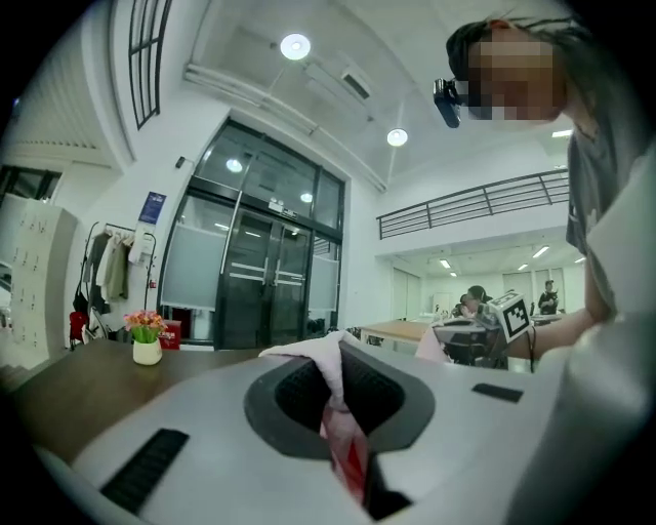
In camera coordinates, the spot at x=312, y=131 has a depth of 3.01 m.
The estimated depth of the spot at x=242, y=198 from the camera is 2.42 m.
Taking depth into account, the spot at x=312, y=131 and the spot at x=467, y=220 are 4.15 m apart.
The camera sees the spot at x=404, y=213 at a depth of 4.12 m.
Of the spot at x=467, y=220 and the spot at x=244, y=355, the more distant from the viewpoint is the spot at x=467, y=220.
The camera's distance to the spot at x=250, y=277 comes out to 2.49 m.
